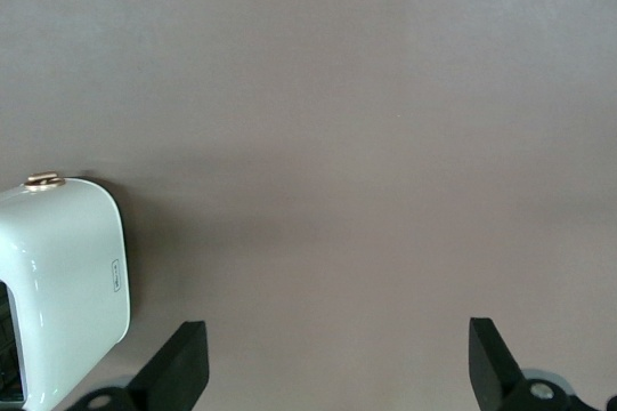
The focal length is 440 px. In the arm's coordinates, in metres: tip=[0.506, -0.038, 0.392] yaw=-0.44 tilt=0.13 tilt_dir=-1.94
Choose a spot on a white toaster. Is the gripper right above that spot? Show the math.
White toaster: pixel (64, 285)
Where the gripper would land: (357, 140)
Offset right in the image: about -0.306 m
Offset up in the image: about -0.124 m
Image right, in the arm's axes = (cos(yaw), sin(yaw)) = (cos(-0.44), sin(-0.44)) = (0.905, -0.426)
Image up, in the arm's axes = (-sin(yaw), cos(yaw)) = (0.426, 0.905)
Move = offset right * image right + offset up * image up = -0.306 * (0.905, -0.426) + (-0.124) * (0.426, 0.905) = (-0.330, 0.018) m
New position = tip + move = (0.506, -0.038) + (-0.330, 0.018) = (0.176, -0.020) m
Distance to move = sqrt((-0.330)^2 + 0.018^2) = 0.330 m
Lined up (within 0.02 m)? 0.330 >= 0.02, so no
